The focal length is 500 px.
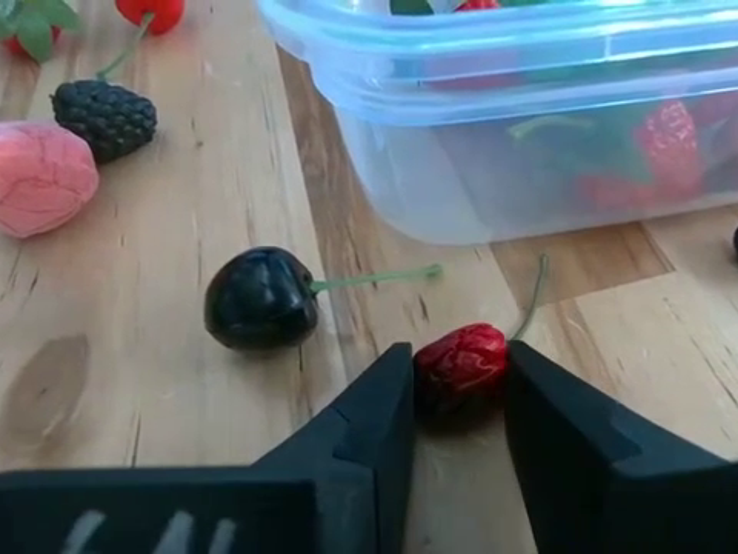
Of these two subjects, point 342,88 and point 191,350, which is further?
point 191,350

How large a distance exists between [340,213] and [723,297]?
10.2cm

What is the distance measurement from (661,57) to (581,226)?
0.062m

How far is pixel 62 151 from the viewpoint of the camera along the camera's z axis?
13.6 centimetres

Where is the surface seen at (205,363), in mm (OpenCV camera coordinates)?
(-37, 20, 118)

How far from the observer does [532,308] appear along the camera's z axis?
0.388 feet

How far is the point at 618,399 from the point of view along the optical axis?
103 mm

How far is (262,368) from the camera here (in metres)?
0.116

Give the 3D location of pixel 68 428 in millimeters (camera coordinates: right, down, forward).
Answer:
(-64, 32, 112)

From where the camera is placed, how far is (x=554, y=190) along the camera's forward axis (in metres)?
0.111

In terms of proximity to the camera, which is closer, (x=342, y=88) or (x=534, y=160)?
(x=342, y=88)

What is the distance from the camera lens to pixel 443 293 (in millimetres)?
123

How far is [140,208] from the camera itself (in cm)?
15.1

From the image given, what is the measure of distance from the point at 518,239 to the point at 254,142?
3.56 inches

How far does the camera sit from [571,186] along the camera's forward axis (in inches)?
4.34

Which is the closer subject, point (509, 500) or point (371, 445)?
point (371, 445)

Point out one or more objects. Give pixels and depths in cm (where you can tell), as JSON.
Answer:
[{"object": "small dark-red cherry", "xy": [462, 367], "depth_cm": 9.7}, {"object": "black cherry", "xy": [260, 297], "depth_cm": 10.5}, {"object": "tupperware", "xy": [575, 114]}, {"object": "blackberry", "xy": [105, 117], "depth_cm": 15.1}]

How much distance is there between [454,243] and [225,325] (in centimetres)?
6.0
